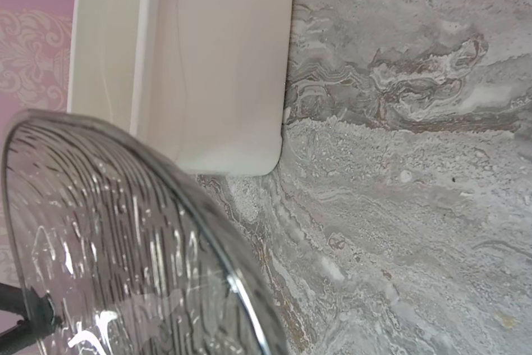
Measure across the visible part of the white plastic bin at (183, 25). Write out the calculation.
True size ≈ 26.9 cm
Endpoints: (74, 17), (289, 33)
Size in the image = √((289 - 74)² + (33 - 17)²) = 216 px
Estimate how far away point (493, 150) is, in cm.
27.5
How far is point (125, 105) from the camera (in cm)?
50.6
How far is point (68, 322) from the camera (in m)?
0.181
